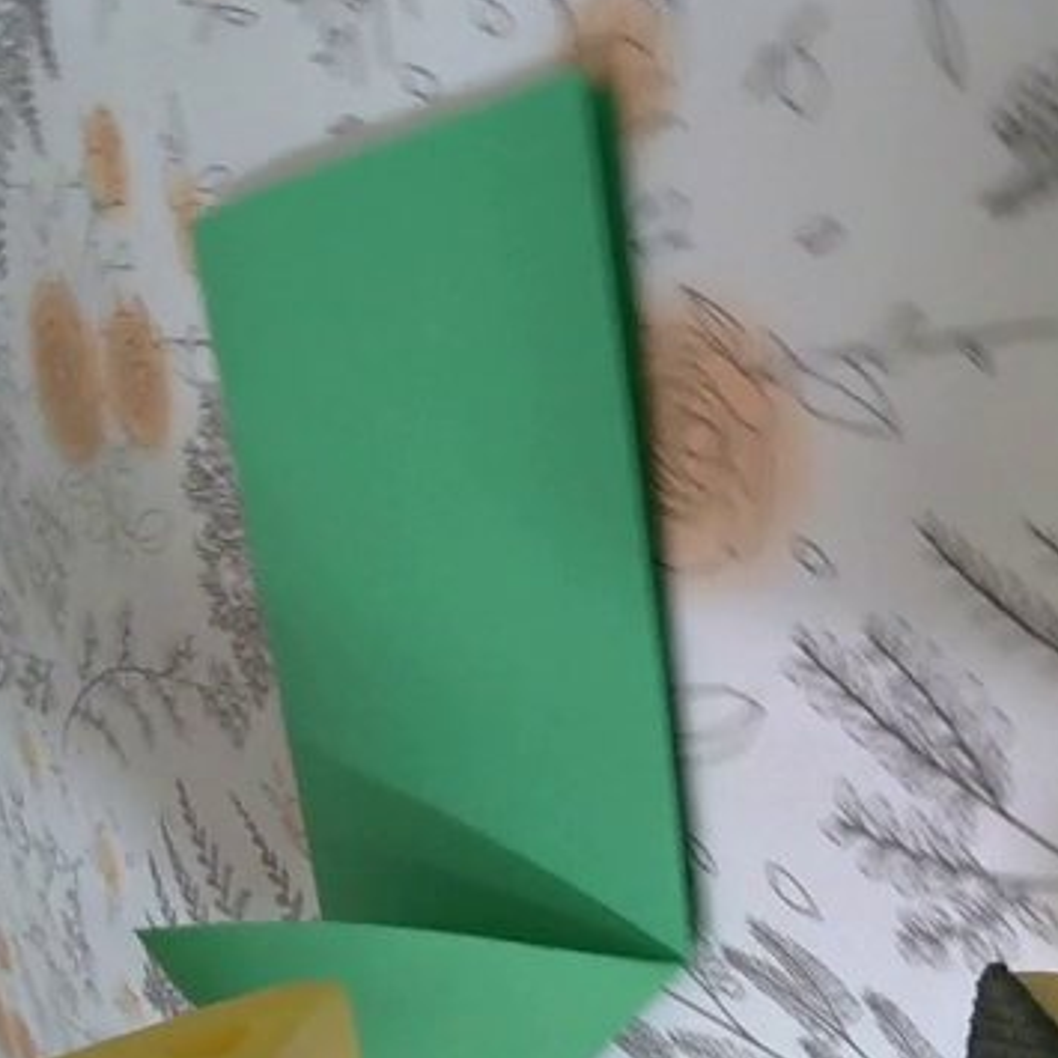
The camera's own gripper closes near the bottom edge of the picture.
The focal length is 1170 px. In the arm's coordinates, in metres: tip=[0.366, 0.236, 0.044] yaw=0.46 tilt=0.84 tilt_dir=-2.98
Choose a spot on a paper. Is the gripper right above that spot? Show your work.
Paper: pixel (457, 588)
Going straight down, the gripper lands at: (896, 899)
Error right in the picture ≈ -0.065 m
Error up in the picture ≈ 0.022 m
Picture right, in the arm's axes = (cos(yaw), sin(yaw)) = (cos(0.46), sin(0.46)) = (0.896, 0.444)
Picture up, in the arm's axes = (-sin(yaw), cos(yaw)) = (-0.444, 0.896)
Move = error right × picture right + error up × picture up = -0.065 × (0.896, 0.444) + 0.022 × (-0.444, 0.896) = (-0.068, -0.009) m
Goal = tip + move = (0.366, 0.236) + (-0.068, -0.009) = (0.298, 0.227) m
Length of the move = √((-0.068)² + (-0.009)²) = 0.069 m
Lined up (within 0.02 m)? 0.069 ≥ 0.02, so no
